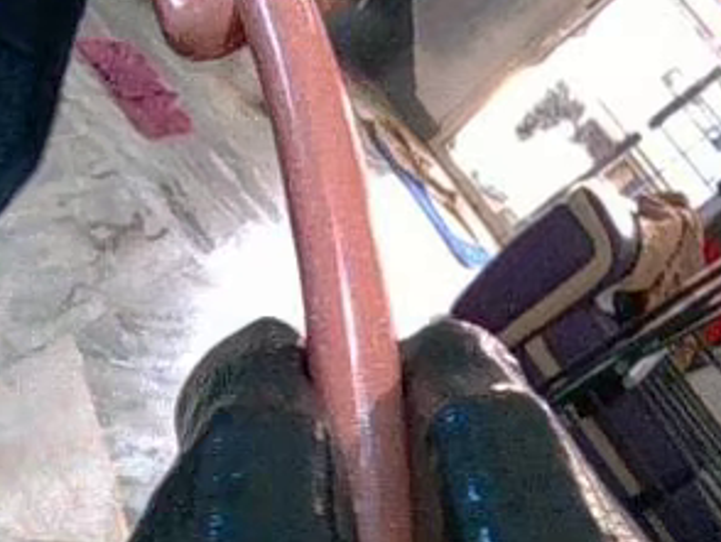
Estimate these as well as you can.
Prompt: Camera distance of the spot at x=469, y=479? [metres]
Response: About 0.067 metres.

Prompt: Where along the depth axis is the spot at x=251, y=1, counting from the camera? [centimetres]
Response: About 9.9 centimetres.

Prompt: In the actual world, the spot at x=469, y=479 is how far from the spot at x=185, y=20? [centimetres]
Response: About 6.6 centimetres.

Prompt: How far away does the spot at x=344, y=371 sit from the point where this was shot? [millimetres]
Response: About 81 millimetres.

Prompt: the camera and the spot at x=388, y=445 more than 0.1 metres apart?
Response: No.

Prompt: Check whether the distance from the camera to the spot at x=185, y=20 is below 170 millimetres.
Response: Yes.

